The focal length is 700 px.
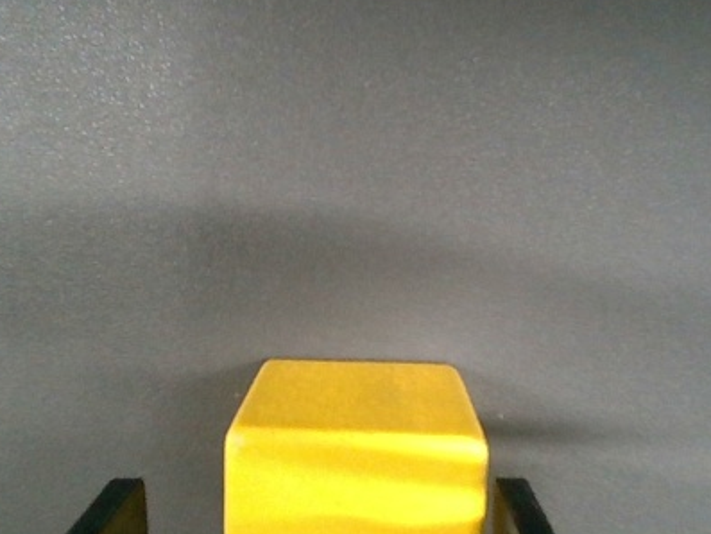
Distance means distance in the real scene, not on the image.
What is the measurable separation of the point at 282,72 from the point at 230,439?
0.284 feet

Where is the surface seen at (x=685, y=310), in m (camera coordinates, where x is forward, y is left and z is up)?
(0.172, -0.082, -0.011)

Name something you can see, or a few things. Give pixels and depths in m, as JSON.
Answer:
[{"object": "block", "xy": [357, 488], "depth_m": 0.127}]

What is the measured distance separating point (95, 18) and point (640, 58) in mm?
129

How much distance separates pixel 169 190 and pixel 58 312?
42 millimetres

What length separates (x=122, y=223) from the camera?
0.557ft

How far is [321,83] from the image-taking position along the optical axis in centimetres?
16.5

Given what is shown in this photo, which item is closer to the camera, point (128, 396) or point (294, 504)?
point (294, 504)

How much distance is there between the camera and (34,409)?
17.7 centimetres

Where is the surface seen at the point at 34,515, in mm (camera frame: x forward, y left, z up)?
(181, 85, -65)

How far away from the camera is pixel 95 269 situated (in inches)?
6.75

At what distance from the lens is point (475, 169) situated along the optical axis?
0.549 feet

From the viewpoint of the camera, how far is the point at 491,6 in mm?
162

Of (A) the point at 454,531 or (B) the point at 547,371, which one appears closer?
(A) the point at 454,531

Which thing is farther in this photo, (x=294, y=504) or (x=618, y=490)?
(x=618, y=490)

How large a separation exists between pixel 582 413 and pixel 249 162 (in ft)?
0.34

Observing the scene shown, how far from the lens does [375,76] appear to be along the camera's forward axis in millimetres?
164

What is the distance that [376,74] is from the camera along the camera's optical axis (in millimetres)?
164
